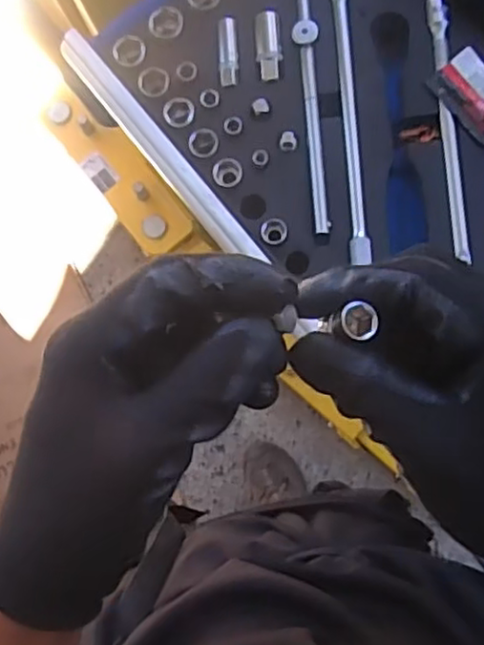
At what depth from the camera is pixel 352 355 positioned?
27.1 centimetres

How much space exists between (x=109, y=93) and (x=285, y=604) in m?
0.450

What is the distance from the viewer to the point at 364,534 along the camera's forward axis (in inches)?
19.96

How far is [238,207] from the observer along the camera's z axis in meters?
0.606

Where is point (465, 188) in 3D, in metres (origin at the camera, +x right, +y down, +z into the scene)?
(0.194, -0.117, 0.589)

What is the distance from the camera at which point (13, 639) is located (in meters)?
0.263

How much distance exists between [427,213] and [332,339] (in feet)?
1.161

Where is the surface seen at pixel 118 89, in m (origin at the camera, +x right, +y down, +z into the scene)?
(-0.110, -0.209, 0.605)

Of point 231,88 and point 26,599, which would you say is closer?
point 26,599

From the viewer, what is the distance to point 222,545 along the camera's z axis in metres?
0.510

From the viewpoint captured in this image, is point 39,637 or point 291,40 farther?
point 291,40

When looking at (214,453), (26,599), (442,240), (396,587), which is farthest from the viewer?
(214,453)

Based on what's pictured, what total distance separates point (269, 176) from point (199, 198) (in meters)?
0.072

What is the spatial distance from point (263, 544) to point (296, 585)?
11.2 centimetres

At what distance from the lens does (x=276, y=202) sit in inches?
23.52

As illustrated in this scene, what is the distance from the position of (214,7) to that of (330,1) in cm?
10.8

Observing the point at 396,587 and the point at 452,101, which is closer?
the point at 396,587

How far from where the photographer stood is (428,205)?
59.1cm

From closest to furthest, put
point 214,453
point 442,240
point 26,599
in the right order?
point 26,599 → point 442,240 → point 214,453

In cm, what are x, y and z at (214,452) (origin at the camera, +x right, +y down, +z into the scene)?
(-5.9, 28.1, 144.8)

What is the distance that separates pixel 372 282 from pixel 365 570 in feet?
0.854

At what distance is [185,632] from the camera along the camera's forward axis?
1.239 ft

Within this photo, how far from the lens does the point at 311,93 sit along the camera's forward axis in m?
0.613
